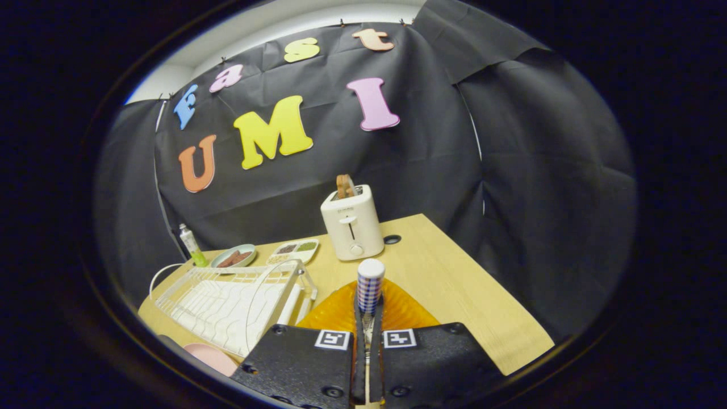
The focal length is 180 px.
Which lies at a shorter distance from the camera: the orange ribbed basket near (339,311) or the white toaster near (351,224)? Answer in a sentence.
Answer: When the orange ribbed basket near (339,311) and the white toaster near (351,224) are compared by distance to the camera, the closer is the orange ribbed basket.
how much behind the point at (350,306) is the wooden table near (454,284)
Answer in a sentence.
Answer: The wooden table near (454,284) is farther from the camera than the point at (350,306) by 0.166 metres.
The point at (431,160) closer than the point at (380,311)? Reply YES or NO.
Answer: NO.
